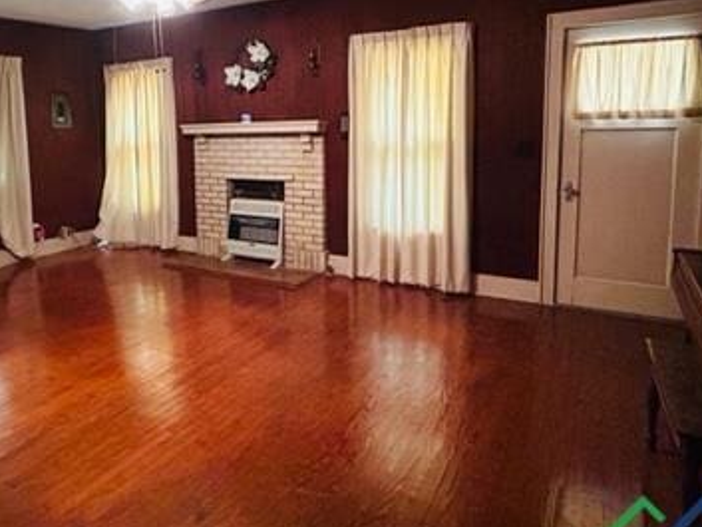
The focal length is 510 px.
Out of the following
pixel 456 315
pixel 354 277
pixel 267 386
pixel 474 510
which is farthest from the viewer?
pixel 354 277

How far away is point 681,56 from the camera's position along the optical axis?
351 centimetres

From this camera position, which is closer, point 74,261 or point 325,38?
point 325,38

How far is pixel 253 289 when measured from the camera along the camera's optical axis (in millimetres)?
4480

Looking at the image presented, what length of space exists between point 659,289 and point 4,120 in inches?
235

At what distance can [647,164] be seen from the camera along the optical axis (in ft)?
12.3

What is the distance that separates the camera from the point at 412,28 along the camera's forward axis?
4100 mm

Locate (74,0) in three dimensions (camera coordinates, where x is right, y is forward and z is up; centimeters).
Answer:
(-254, 412, 240)

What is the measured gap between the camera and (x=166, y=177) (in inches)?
217

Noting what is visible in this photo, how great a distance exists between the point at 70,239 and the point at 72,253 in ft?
0.94

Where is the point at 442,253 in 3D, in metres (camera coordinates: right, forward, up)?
(0.71, 4.34, 0.12)

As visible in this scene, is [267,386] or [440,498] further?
[267,386]

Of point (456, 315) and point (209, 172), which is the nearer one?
point (456, 315)

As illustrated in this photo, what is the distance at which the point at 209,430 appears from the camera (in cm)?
246

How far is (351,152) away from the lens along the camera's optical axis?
456cm

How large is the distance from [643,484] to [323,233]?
3.15 metres

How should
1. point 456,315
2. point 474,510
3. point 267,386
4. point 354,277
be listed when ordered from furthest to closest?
point 354,277, point 456,315, point 267,386, point 474,510

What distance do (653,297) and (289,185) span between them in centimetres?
302

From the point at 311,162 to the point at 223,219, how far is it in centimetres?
125

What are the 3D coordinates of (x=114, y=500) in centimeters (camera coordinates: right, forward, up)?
(-92, 201, -89)

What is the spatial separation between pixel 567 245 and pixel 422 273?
1.10 meters

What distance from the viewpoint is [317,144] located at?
472cm

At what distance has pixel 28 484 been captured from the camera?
205 cm
